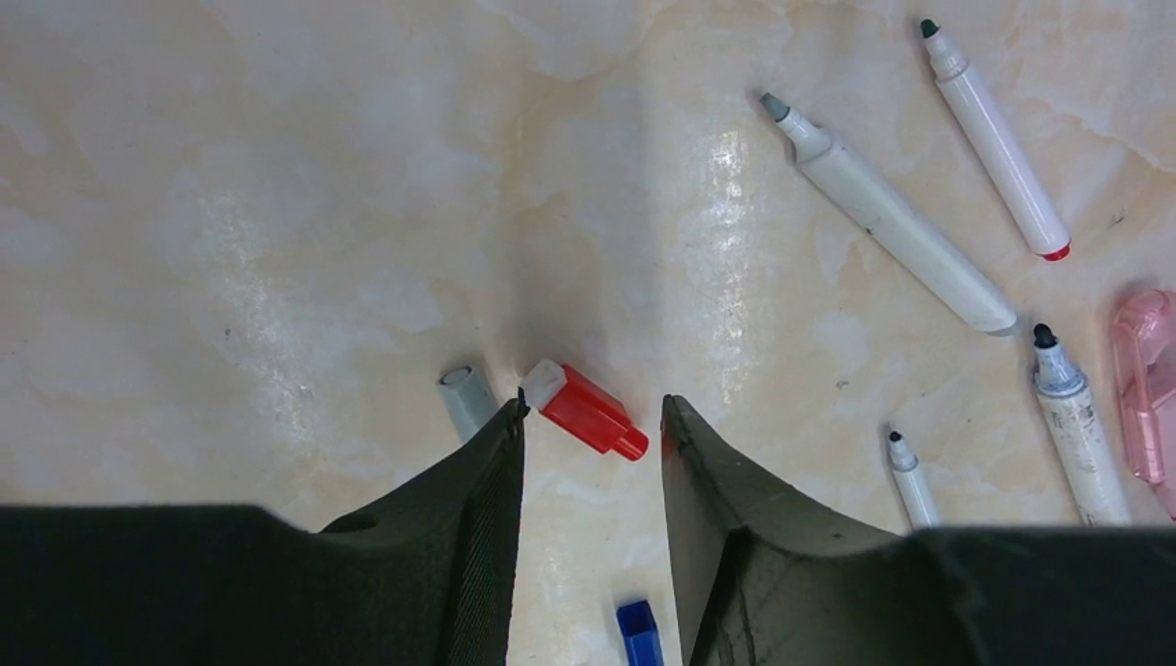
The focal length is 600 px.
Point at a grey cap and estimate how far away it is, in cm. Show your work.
Pixel: (468, 401)
Endpoints: (447, 410), (491, 390)
Size in the image = √((491 − 447)² + (410 − 390)²) = 48 px
Real size ≈ 1.3 cm
Depth = focal length × real size / size in the image = 600 × 1.3 / 48 = 16.2 cm
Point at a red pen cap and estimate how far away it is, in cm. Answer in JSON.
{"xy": [590, 412], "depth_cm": 16.4}
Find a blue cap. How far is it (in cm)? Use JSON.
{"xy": [638, 632], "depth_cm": 19.9}
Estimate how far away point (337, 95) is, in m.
0.132
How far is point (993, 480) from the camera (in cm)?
22.2
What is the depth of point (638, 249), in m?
0.160
